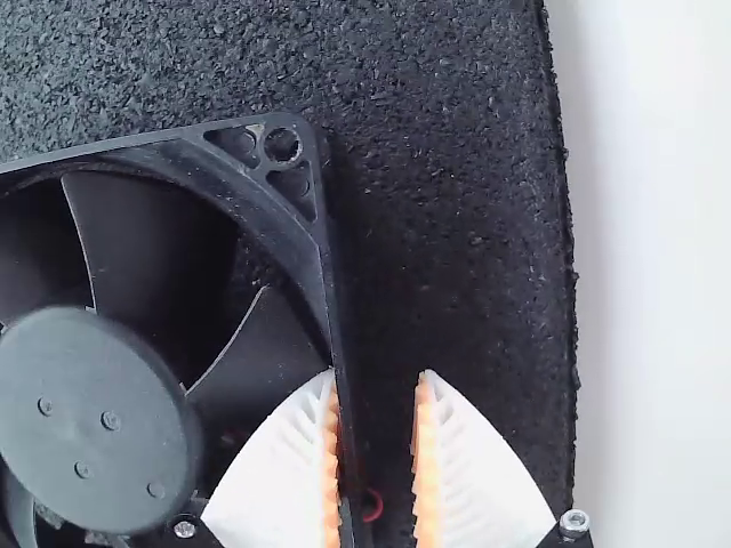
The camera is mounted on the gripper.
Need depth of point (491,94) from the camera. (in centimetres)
10.8 centimetres.

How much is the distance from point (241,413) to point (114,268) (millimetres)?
32 millimetres.

